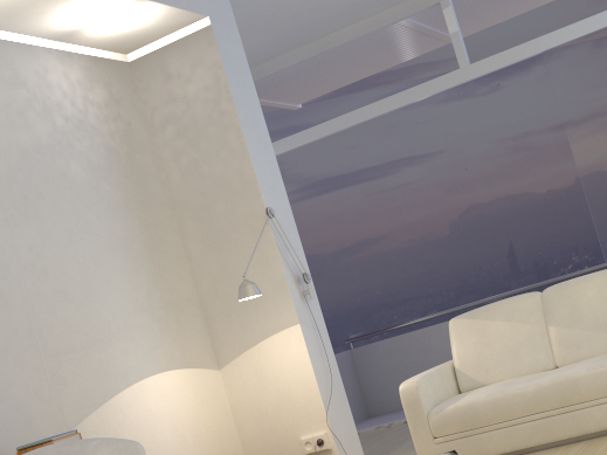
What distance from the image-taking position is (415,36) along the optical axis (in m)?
10.1

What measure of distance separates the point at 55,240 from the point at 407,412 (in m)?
2.29

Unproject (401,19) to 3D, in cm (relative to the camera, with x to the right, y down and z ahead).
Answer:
(88, -184, 929)

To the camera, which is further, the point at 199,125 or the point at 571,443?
the point at 199,125

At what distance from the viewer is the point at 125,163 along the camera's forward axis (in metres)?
7.06

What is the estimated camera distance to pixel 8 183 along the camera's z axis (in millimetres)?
6072

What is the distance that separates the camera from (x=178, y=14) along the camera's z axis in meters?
6.96

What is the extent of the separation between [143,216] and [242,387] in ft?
4.37

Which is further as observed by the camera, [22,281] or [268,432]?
[268,432]

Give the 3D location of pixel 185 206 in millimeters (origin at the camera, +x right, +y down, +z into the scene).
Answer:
(-807, -140, 7298)

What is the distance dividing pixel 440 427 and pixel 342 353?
483cm

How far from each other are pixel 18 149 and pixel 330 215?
772cm

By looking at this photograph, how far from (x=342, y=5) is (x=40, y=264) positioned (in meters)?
3.89

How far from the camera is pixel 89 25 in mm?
6731

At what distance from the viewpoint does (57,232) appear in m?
6.28

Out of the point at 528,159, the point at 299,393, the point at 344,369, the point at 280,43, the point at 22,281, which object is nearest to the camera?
the point at 22,281

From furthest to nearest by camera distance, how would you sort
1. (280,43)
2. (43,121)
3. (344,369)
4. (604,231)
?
(344,369) > (280,43) > (604,231) > (43,121)

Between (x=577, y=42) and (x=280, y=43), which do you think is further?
(x=280, y=43)

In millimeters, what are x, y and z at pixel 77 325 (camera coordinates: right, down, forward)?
(-1304, 576, 6165)

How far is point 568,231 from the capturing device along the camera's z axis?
1426 centimetres

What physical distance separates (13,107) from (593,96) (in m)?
4.65

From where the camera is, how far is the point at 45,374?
229 inches

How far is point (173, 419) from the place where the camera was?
6.63 m
